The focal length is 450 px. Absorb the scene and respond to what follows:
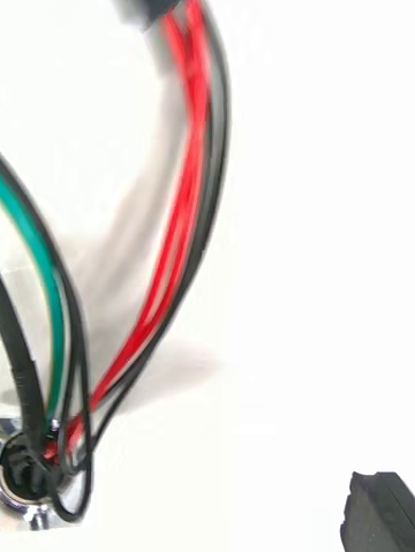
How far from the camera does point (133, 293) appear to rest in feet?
0.392

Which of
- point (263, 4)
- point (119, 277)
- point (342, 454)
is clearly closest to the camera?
point (263, 4)

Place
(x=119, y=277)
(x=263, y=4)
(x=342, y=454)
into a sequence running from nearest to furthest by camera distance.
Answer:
(x=263, y=4), (x=119, y=277), (x=342, y=454)

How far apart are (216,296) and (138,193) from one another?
3.5 cm

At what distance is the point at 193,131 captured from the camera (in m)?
0.097

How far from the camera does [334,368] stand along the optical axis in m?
0.139

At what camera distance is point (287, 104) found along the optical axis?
9.8cm

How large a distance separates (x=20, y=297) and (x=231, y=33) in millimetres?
81

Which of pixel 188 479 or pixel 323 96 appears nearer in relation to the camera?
pixel 323 96

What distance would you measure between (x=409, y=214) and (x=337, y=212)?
0.018 metres

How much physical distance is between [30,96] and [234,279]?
0.065 metres

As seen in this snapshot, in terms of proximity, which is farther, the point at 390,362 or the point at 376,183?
the point at 390,362

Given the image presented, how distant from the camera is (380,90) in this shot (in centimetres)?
9.8

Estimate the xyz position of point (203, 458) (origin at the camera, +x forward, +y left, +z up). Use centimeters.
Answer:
(15.7, 0.1, -6.4)

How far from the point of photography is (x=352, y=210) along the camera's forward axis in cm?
11.2

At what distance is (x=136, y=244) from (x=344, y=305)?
59mm

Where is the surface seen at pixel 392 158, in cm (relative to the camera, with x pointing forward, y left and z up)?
(10.6, -4.2, 2.7)

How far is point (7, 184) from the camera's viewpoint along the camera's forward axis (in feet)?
0.319

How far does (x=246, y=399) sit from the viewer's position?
0.470 feet

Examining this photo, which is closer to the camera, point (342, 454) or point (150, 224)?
point (150, 224)

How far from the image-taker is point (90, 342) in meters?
0.127

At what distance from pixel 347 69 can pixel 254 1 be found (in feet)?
0.078

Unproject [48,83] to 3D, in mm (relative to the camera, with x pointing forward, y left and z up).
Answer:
(92, 33, 40)
